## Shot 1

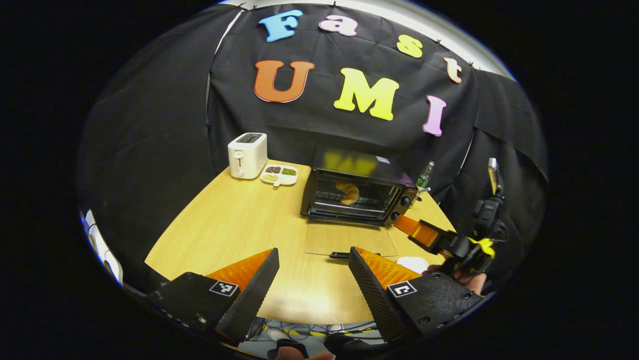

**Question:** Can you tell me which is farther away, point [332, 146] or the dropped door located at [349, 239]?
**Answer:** point [332, 146]

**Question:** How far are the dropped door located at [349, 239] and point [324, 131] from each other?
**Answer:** 0.62m

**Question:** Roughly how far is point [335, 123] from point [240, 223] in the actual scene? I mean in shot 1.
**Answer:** 0.69m

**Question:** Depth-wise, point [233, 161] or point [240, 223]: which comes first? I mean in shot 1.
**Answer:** point [240, 223]

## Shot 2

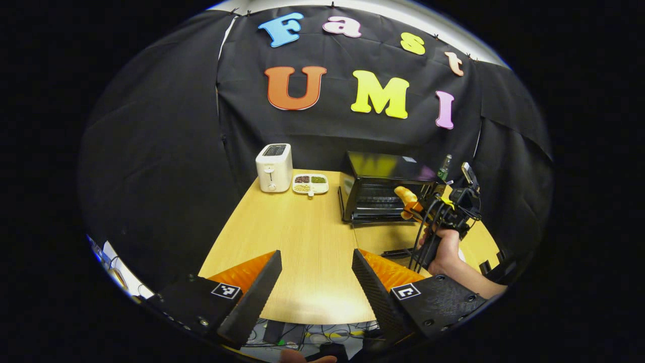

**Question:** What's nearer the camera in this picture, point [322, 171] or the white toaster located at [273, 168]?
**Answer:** the white toaster located at [273, 168]

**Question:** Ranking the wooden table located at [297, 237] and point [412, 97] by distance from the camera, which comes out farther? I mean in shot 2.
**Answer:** point [412, 97]

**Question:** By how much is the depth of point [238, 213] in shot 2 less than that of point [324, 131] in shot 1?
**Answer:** 0.31m

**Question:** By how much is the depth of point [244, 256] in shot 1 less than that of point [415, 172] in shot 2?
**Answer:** 0.14m

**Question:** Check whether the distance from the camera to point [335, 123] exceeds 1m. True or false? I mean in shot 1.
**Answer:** false

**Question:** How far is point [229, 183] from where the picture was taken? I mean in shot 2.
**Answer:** 0.85m

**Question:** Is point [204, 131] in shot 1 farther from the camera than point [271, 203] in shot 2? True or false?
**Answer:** true

